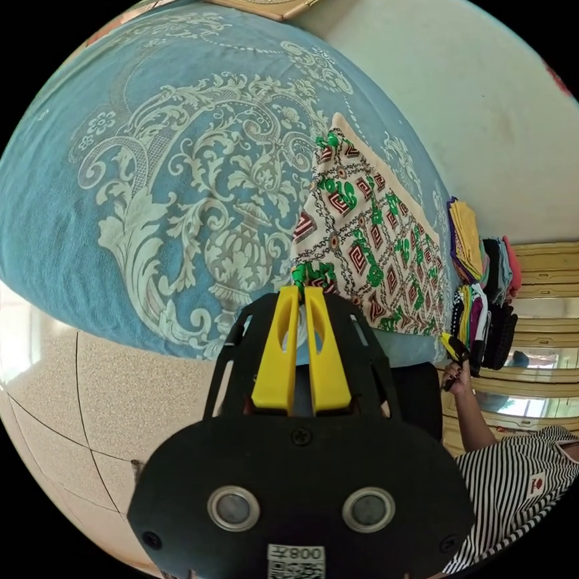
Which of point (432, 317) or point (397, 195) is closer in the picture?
point (397, 195)

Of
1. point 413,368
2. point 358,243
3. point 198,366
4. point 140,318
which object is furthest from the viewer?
point 198,366

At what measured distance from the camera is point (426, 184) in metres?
0.731

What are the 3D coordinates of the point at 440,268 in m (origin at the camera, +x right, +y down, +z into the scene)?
(0.677, -0.099, 0.675)

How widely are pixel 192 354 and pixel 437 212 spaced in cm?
122.2

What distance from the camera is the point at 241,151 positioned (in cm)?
24.1

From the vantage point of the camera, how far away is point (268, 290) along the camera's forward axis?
259 mm

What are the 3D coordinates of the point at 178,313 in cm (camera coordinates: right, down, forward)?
(-12.8, 2.7, 19.5)

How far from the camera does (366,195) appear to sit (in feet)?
1.260

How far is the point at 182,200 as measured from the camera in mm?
199

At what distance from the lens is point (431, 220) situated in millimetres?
717

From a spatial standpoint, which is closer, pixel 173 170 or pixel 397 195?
pixel 173 170

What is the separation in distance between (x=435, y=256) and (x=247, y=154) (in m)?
0.806

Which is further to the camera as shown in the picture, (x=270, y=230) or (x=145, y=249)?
(x=270, y=230)

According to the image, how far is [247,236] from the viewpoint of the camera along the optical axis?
0.247 meters

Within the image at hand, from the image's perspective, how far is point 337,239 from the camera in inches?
12.54

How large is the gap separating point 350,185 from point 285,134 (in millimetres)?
171

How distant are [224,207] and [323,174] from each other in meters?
0.208

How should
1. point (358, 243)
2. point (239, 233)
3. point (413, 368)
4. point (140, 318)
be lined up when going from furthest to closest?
point (413, 368)
point (358, 243)
point (239, 233)
point (140, 318)

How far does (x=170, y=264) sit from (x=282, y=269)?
15.0 cm

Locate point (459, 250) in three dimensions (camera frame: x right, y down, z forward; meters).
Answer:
(1.091, -0.261, 0.886)

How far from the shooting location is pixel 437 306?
647mm

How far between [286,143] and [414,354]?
70.0 cm
